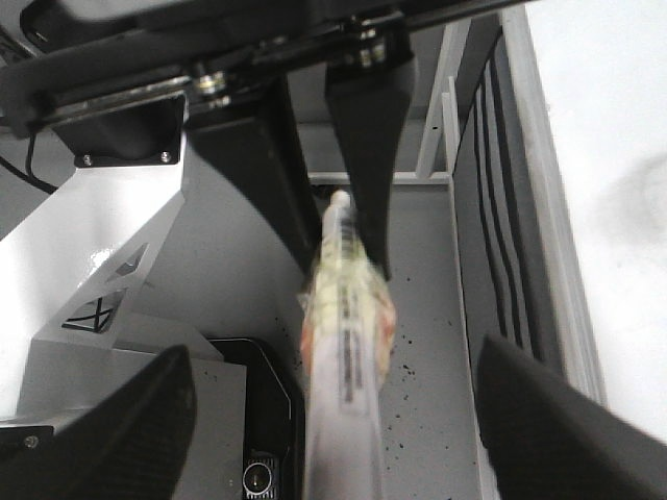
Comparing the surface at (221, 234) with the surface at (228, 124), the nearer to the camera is the surface at (228, 124).
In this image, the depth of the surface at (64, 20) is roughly twelve centimetres.
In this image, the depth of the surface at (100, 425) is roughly eight centimetres.
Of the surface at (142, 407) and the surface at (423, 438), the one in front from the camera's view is the surface at (142, 407).
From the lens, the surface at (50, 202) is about forty-six centimetres away.
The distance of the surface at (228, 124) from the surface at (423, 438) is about one hundred two centimetres.
